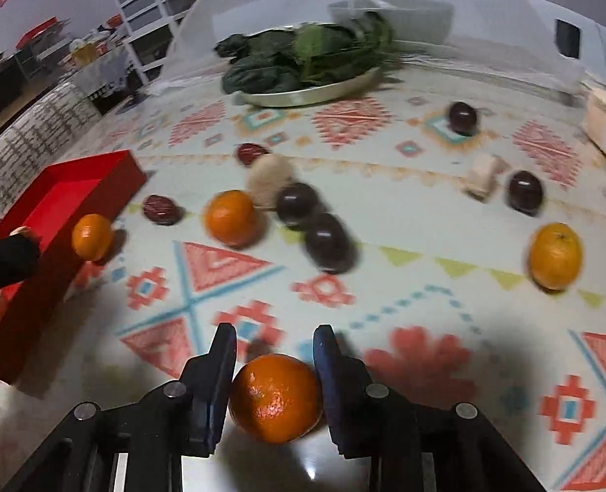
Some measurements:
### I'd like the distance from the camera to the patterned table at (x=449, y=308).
129 mm.

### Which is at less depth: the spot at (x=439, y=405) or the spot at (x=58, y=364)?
The spot at (x=439, y=405).

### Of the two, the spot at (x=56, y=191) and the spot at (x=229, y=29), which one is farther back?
The spot at (x=229, y=29).

